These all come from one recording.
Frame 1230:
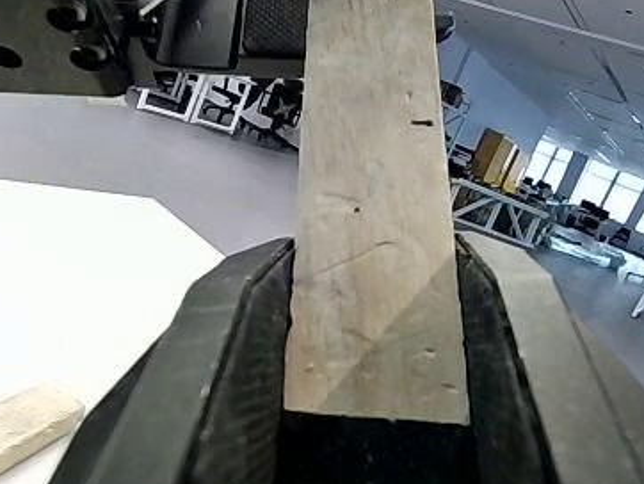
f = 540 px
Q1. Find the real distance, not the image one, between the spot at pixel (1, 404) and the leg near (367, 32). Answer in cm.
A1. 35.5

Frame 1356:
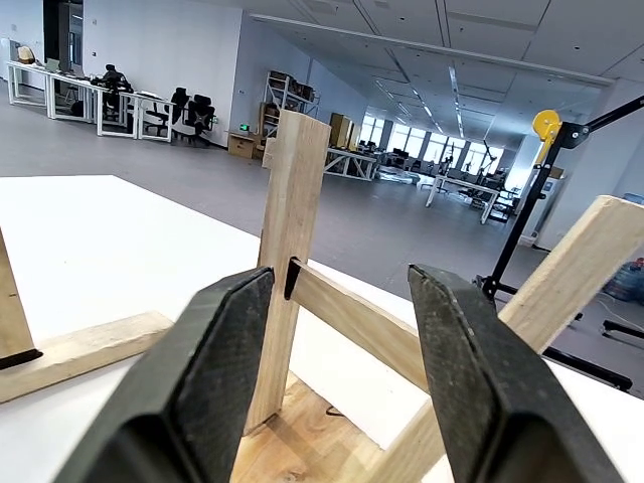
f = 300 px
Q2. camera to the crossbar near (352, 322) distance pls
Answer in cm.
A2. 17.6

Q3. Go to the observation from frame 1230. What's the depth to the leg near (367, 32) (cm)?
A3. 12.1

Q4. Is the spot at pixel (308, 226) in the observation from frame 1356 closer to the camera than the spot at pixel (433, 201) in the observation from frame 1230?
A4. nope

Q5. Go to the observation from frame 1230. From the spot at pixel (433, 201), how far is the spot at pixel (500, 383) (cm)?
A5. 4.5

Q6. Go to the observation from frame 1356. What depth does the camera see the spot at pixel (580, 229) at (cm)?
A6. 10.9

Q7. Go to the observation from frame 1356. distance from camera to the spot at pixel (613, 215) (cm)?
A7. 10.3

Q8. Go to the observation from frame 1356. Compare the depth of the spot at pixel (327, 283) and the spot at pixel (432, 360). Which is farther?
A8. spot at pixel (327, 283)

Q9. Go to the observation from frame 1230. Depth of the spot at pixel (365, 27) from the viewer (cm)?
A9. 12.2

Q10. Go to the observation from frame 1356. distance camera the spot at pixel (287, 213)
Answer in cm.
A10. 18.5

